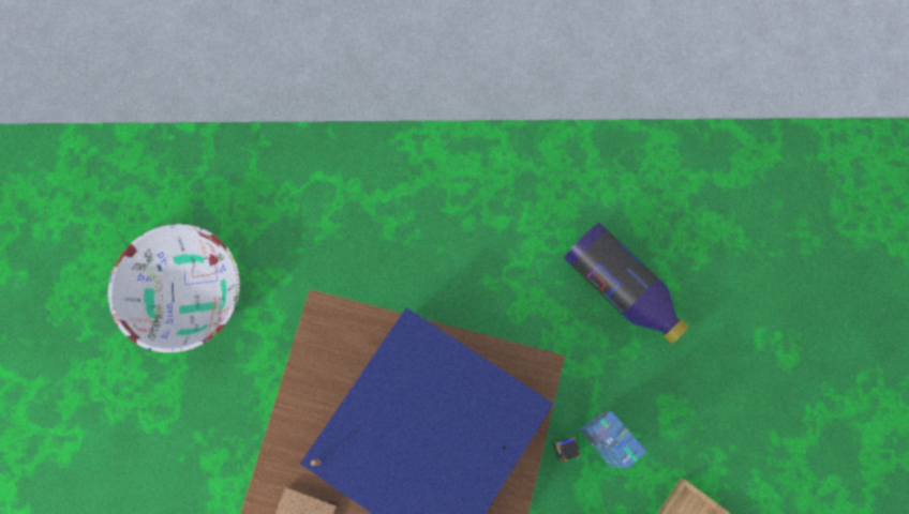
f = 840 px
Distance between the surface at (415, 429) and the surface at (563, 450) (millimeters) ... 174 mm
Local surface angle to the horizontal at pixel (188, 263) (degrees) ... 45°
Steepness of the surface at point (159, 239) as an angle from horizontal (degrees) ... 69°
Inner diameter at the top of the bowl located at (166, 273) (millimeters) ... 151 mm
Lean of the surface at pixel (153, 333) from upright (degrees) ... 34°
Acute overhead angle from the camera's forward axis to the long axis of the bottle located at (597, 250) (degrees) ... 44°
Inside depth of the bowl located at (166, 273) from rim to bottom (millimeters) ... 62 mm
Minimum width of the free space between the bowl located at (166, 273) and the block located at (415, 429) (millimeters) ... 173 mm
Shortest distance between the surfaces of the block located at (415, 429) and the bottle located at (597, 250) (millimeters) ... 146 mm
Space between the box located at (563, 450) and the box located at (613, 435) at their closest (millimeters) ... 19 mm
